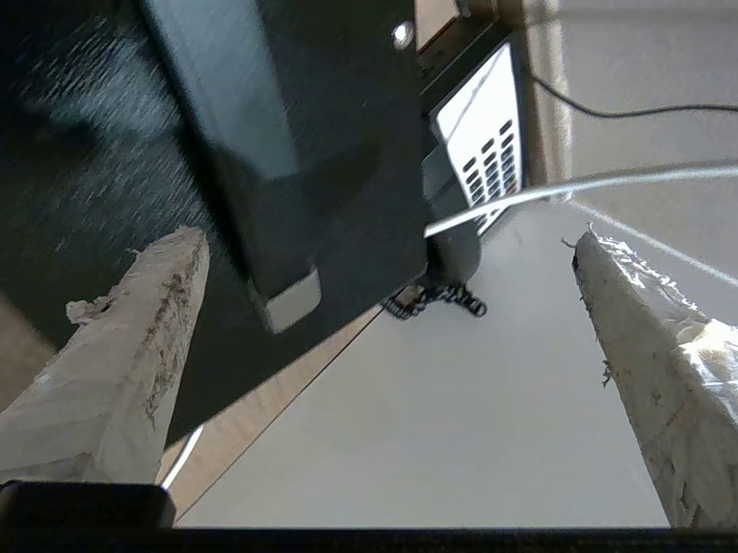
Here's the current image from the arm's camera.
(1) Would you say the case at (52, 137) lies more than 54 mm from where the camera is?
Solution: yes
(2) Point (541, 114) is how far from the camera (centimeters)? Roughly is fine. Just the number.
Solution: 43
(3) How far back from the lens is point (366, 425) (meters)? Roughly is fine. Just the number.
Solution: 0.49
